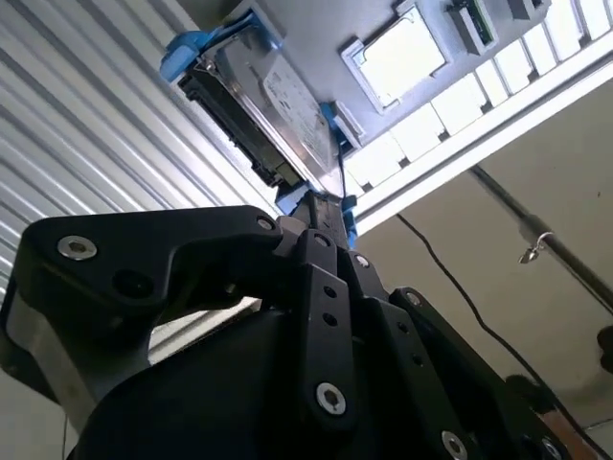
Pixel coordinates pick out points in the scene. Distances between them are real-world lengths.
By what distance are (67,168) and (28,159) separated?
0.03 meters

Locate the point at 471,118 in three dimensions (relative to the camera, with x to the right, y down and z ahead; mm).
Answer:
(139, -91, 314)

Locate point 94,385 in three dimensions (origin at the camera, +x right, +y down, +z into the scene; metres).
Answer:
(-0.035, 0.026, 0.063)

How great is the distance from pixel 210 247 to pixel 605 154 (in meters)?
1.44

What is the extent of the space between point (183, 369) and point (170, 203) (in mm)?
314

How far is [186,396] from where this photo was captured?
6.2 cm

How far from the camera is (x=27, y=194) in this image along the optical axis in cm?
35.2

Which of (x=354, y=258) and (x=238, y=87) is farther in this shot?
(x=238, y=87)

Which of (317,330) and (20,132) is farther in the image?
(20,132)

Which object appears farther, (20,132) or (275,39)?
(20,132)

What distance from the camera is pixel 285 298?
0.348ft

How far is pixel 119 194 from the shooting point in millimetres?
353

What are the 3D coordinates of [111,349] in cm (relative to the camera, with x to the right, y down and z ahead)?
(-3.6, 2.2, 7.0)

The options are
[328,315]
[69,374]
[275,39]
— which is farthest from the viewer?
[275,39]

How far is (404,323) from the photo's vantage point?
0.10 m

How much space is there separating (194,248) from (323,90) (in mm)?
232

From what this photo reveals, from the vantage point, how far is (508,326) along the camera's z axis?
1.56 m

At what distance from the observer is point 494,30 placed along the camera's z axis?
0.832ft

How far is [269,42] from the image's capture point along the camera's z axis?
10.49 inches

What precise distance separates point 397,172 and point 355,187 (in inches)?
1.57

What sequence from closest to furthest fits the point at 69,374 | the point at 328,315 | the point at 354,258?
the point at 69,374 < the point at 328,315 < the point at 354,258

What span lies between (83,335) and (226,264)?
1.64 inches

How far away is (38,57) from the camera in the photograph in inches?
11.42
